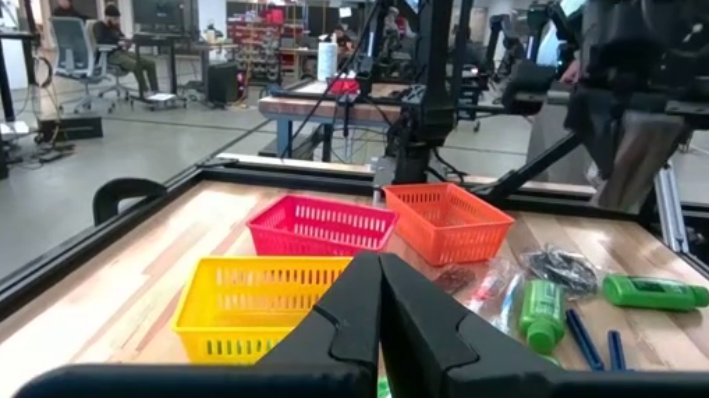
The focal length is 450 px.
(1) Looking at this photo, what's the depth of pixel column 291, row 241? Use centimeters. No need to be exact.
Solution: 50 centimeters, roughly.
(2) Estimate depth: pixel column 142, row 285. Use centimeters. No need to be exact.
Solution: The depth is 48 centimeters.
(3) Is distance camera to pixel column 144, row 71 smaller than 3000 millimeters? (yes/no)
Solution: no
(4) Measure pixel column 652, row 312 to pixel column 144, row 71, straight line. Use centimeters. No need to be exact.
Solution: That's roughly 510 centimeters.
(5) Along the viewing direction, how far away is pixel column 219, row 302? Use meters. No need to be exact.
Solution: Estimated at 0.43 meters.
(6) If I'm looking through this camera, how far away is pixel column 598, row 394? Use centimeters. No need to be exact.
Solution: It's 4 centimeters away.
